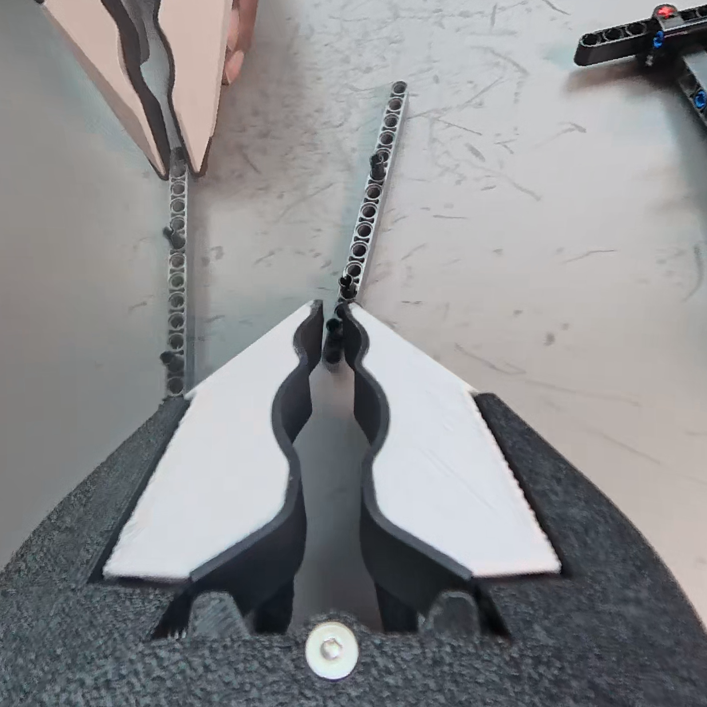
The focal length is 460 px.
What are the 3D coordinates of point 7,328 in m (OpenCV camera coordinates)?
(-0.142, -0.010, 0.182)

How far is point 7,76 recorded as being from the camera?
0.737 feet

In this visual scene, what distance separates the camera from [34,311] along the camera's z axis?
0.599 ft

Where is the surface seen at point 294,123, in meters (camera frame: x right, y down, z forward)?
(-0.026, -0.097, 0.194)

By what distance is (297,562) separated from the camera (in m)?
0.08

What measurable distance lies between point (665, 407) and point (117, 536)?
0.497ft

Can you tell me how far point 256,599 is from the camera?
7.2 centimetres

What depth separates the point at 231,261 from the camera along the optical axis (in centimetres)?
17.8

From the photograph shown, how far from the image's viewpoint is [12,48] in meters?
0.23

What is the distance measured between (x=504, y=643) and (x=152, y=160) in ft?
0.64

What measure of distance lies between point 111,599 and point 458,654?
1.73 inches

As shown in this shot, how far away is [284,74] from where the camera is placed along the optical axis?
7.99 inches

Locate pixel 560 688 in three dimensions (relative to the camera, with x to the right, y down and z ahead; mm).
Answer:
(21, 35, 50)

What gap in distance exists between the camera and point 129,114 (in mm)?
171

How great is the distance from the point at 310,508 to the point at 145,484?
3.19 inches

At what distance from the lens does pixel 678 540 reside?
0.13m
